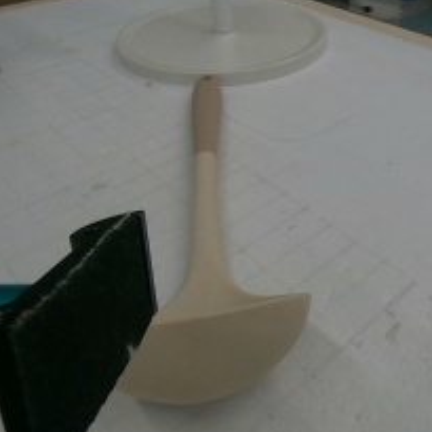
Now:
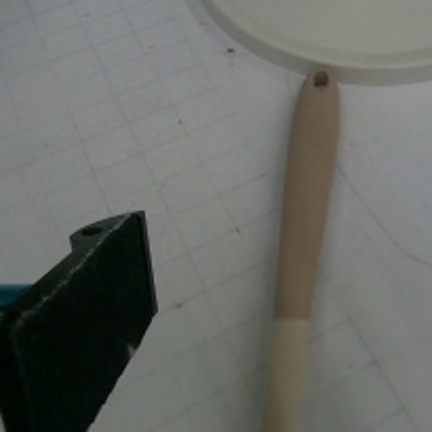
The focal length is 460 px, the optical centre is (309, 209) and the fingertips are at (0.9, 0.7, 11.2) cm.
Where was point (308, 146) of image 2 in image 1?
[203, 98]
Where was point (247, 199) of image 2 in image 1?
[170, 135]
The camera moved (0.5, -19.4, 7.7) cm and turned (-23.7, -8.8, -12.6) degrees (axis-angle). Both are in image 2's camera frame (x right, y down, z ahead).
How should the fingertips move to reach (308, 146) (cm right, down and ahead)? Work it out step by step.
Same point in image 1: (203, 98)
Lens distortion: small
Without the rotation = (203, 98) rotated by (23.7, 8.8, 12.6) degrees = (316, -153)
Disparity in y = -153 − 146 = -299 px
Pixels from centre = -153 − 209 = -362 px
Depth = (focal length × move down − pixels from centre × move ahead) / disparity = (460 × (-19.4) − (-362) × 7.7) / (-299) = (-8924 − (-2787.4)) / (-299) = -6136.6 / (-299) = 20.5 cm
Right of the camera = (x − centre x) × depth / focal length = (308 − 309) × 20.5 / 460 = 0.0 cm
Down from the camera = (y − centre y) × depth / focal length = (146 − 209) × 20.5 / 460 = -2.8 cm
Offset = (right, down, depth) − fingertips = (0.0, -2.8, 20.5) − (0.9, 0.7, 11.2) = (-0.9, -3.5, 9.3) cm
Would closing now pinch that exact spot? no
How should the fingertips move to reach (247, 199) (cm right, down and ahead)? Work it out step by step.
Same point in image 1: (170, 135)
Lens distortion: small
Without the rotation = (170, 135) rotated by (23.7, 8.8, 12.6) degrees = (272, -107)
Disparity in y = -107 − 199 = -306 px
Pixels from centre = -107 − 209 = -316 px
Depth = (focal length × move down − pixels from centre × move ahead) / disparity = (460 × (-19.4) − (-316) × 7.7) / (-306) = (-8924 − (-2433.2)) / (-306) = -6490.8 / (-306) = 21.2 cm
Right of the camera = (x − centre x) × depth / focal length = (247 − 309) × 21.2 / 460 = -2.9 cm
Down from the camera = (y − centre y) × depth / focal length = (199 − 209) × 21.2 / 460 = -0.5 cm
Offset = (right, down, depth) − fingertips = (-2.9, -0.5, 21.2) − (0.9, 0.7, 11.2) = (-3.8, -1.2, 10.0) cm
Would closing now pinch that exact spot? no
